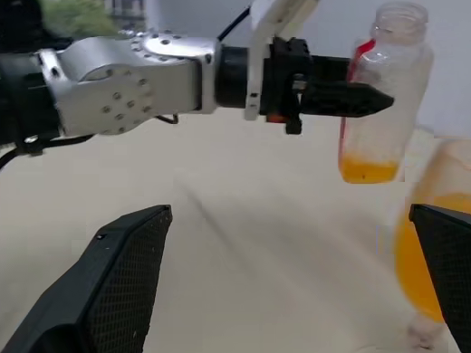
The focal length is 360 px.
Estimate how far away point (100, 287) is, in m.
0.063
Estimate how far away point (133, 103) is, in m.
0.256
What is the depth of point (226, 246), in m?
0.361
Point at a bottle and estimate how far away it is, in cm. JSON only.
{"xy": [393, 62], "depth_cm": 27.4}
